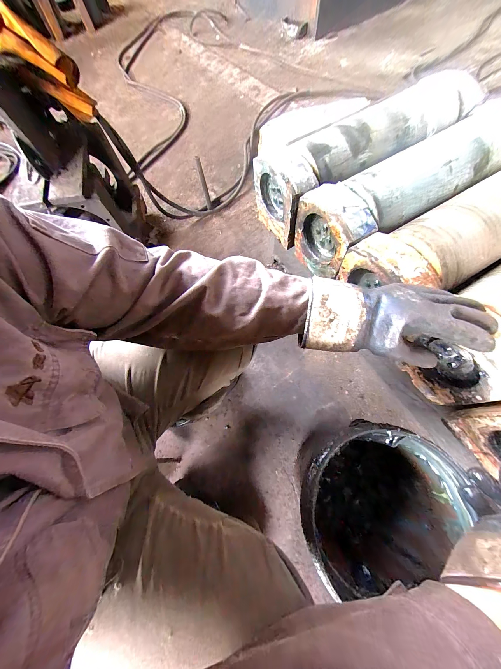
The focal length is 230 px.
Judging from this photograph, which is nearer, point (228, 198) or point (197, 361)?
point (197, 361)

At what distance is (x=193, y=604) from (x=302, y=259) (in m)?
0.63

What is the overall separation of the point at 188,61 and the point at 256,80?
1.221ft

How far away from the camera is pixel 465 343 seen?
29.7 centimetres

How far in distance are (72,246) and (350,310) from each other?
1.062ft

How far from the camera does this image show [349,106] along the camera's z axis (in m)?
1.12

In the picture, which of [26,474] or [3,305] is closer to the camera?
[26,474]

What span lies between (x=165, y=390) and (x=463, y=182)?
715mm

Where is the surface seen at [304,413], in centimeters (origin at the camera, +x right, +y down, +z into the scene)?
(18.1, 26.3, 76.3)

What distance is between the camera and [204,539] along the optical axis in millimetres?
303

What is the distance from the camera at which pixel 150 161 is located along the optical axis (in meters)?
1.12

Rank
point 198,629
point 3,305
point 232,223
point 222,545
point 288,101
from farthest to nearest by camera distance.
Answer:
point 288,101
point 232,223
point 222,545
point 198,629
point 3,305

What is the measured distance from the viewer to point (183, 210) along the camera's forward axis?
3.283 feet

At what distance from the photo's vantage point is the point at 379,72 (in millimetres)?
1275

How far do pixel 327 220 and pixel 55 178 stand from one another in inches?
29.23

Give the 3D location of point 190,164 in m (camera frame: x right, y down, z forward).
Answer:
(-0.286, -0.809, 1.087)

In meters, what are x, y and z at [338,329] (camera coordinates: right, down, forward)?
(0.120, -0.007, 0.312)

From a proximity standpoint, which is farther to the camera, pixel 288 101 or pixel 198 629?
pixel 288 101

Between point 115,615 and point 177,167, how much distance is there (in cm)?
137.1

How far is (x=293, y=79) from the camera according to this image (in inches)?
46.93

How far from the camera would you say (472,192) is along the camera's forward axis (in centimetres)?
46.5

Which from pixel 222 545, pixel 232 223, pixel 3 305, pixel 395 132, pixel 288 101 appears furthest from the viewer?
pixel 288 101

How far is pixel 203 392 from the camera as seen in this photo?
0.41 metres
